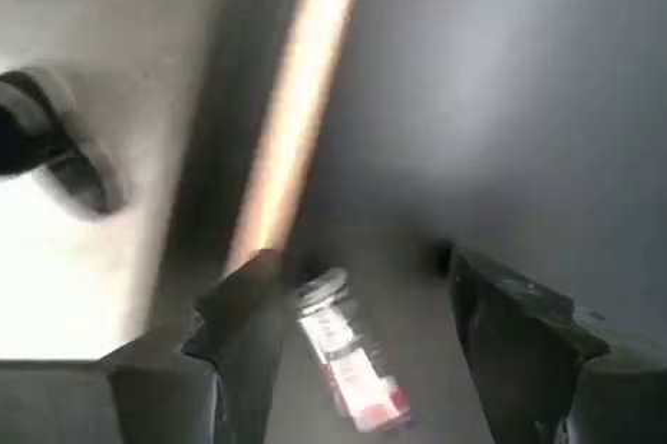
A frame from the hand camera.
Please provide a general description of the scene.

Two dark gripper fingers extend into the lower part of the view, with a cylindrical object bearing a white and red label between them. A dark grey surface fills much of the frame, bordered by a light orange-brown strip. At the left, what appears to be a dark shoe is visible against a pale floor.

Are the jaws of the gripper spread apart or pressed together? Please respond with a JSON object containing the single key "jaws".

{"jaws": "spread apart"}

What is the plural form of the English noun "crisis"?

The plural form of "crisis" is "crises".

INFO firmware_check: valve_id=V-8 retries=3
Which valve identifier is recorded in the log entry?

The recorded valve identifier is V-8.

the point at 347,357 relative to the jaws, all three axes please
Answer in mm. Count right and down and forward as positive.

(-5, 25, -1)

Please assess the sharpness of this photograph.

The photograph is noticeably blurred, with soft edges throughout.

